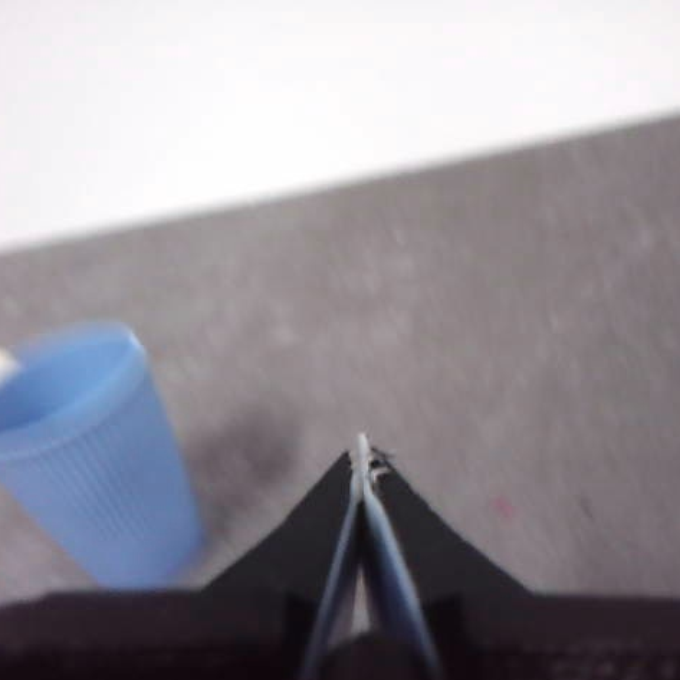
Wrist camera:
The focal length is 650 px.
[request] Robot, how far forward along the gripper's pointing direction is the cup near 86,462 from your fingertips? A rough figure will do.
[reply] About 0.11 m.
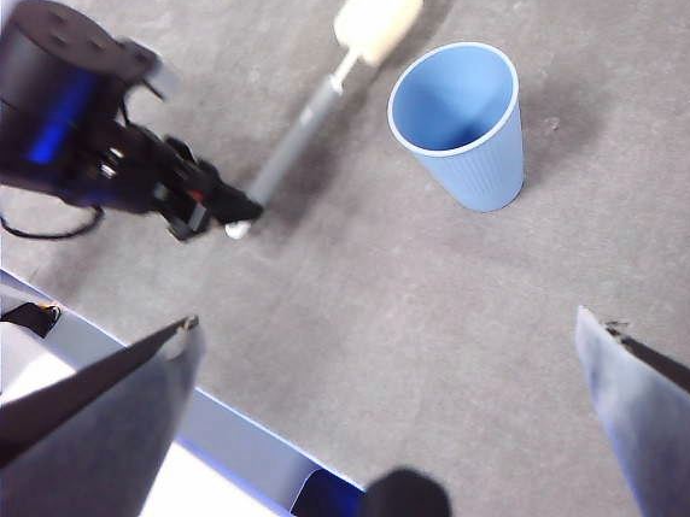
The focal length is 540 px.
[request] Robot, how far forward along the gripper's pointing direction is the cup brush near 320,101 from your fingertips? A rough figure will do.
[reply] About 0.39 m.
